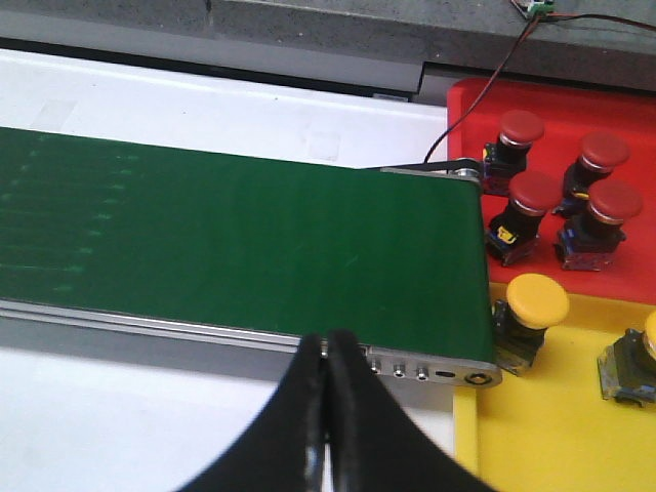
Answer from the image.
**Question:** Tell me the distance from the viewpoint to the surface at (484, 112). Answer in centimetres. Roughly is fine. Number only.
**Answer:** 54

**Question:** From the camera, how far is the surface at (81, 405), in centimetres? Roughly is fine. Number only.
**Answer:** 34

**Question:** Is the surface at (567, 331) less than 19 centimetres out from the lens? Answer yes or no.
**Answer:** No

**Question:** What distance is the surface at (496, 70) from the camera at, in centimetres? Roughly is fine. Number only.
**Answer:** 51

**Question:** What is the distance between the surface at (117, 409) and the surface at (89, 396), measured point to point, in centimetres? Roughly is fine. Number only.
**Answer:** 2

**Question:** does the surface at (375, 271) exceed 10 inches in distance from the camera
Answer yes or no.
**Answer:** Yes

